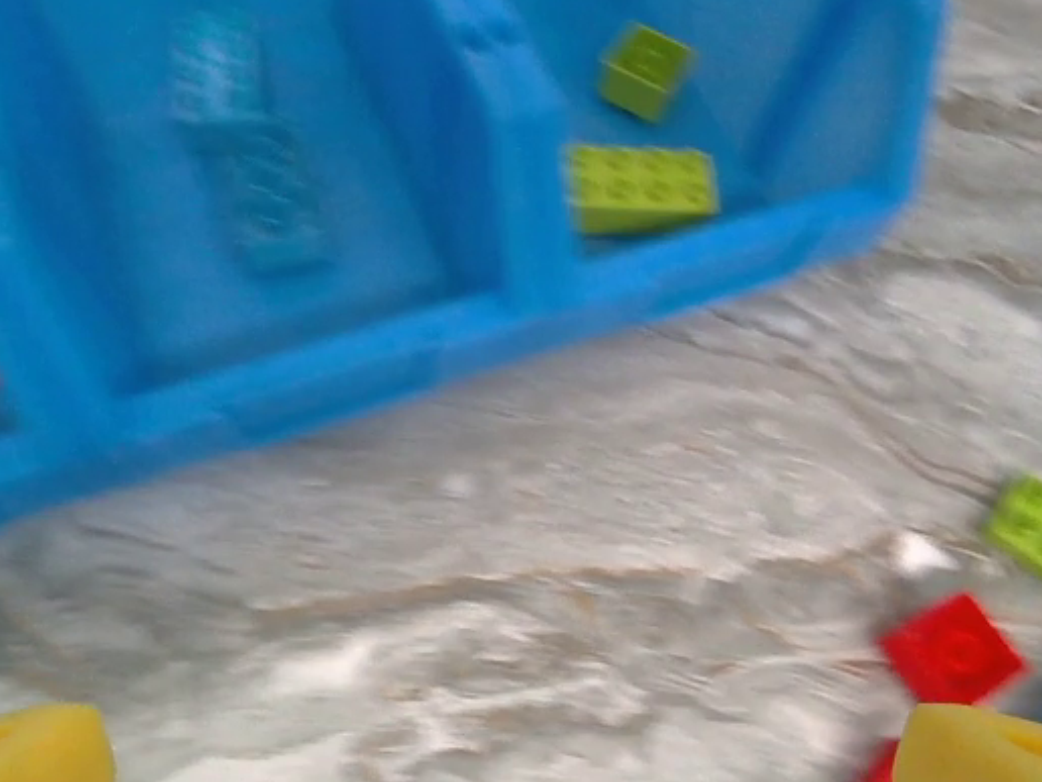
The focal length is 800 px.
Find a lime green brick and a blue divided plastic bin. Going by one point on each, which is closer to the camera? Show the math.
Lime green brick: at (645, 67), depth ≈ 36.4 cm
Blue divided plastic bin: at (7, 128), depth ≈ 22.8 cm
Depths: 22.8 < 36.4
Closer to the camera: blue divided plastic bin
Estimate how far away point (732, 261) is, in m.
0.292
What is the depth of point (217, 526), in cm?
29.0
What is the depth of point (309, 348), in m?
0.259
